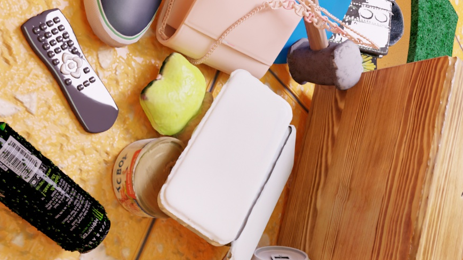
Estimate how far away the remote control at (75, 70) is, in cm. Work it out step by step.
Edges: (36, 15), (110, 128)
Actual span across the line of sight: about 13.0 cm
Apparent span = sqrt((110 - 36)^2 + (128 - 15)^2) = 135 px
Focal length: about 490 px
Depth = focal length * actual span / apparent span = 490 * 13.0 / 135 = 47.2 cm
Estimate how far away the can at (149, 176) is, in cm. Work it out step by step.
Edges: (147, 138), (147, 217)
Actual span across the line of sight: about 8.4 cm
Apparent span = 217 - 138 = 79 px
Depth = focal length * actual span / apparent span = 490 * 8.4 / 79 = 52.1 cm
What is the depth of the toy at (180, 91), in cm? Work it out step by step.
Edges: (198, 69), (154, 130)
Actual span across the line of sight: about 8.5 cm
Apparent span = sqrt((198 - 154)^2 + (130 - 69)^2) = 75 px
Depth = focal length * actual span / apparent span = 490 * 8.5 / 75 = 55.5 cm
